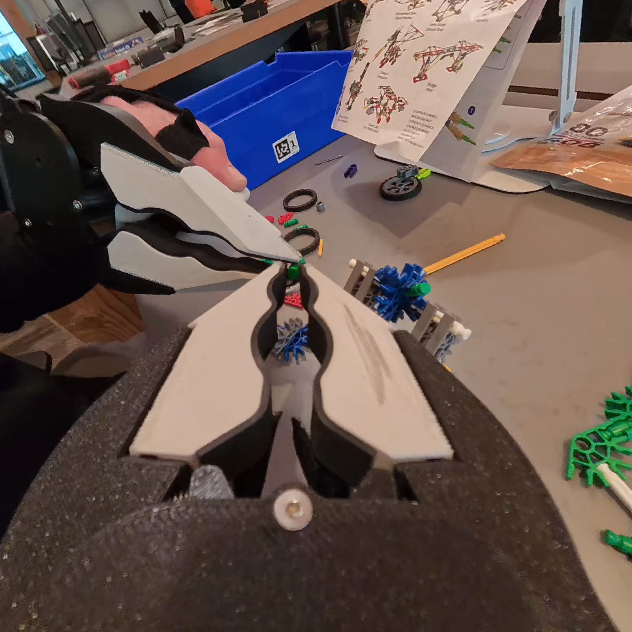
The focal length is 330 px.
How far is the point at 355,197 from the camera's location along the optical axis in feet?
1.291

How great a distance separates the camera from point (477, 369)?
0.744ft

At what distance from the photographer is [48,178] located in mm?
148

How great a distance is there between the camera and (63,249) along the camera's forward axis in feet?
0.553

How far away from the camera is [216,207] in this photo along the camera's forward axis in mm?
139

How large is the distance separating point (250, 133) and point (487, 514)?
1.525 ft

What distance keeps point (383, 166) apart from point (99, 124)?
362mm

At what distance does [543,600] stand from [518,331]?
0.222 meters

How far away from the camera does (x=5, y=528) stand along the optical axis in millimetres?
181

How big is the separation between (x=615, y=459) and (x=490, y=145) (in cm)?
34.2

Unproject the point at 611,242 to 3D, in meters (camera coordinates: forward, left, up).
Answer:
(0.267, -0.228, 0.059)

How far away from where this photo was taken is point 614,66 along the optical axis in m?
0.443

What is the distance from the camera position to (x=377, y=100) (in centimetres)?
29.3

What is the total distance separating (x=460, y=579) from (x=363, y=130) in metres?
0.331

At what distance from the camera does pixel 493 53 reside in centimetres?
25.9

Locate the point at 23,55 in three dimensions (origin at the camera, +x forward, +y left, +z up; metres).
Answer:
(4.021, 4.010, 3.572)

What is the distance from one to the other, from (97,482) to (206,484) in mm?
20

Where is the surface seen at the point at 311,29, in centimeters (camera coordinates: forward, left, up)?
(242.5, 4.6, 223.1)
